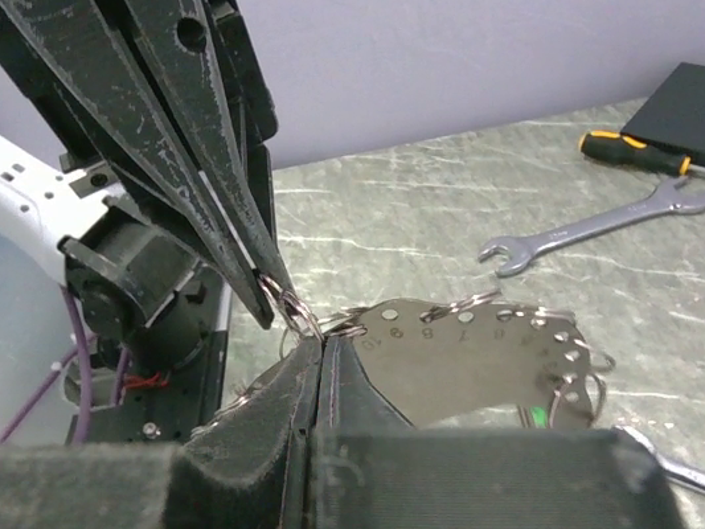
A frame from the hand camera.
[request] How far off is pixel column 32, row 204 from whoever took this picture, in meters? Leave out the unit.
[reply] 0.395
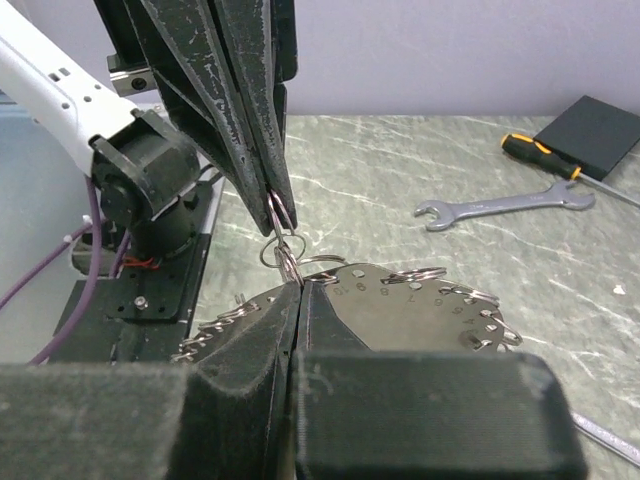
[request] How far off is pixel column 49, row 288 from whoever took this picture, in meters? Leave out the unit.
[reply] 0.444
